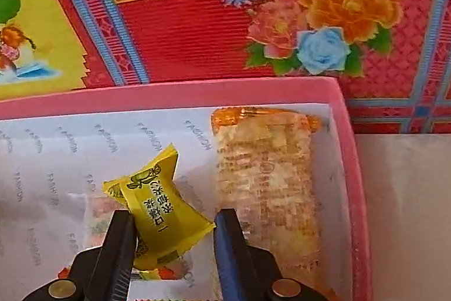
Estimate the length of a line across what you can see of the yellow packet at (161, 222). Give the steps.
Real size: about 3.4 cm
Endpoints: (136, 172), (178, 255)
Size in the image = sqrt((178 - 136)^2 + (255 - 172)^2) = 93 px
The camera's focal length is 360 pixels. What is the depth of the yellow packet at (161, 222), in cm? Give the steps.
Distance = focal length * real size / size in the image = 360 * 3.4 / 93 = 13.2 cm
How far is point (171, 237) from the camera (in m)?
0.124
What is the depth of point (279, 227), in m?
0.123
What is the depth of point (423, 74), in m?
0.134
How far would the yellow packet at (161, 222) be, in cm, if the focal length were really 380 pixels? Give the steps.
Distance = focal length * real size / size in the image = 380 * 3.4 / 93 = 13.9 cm
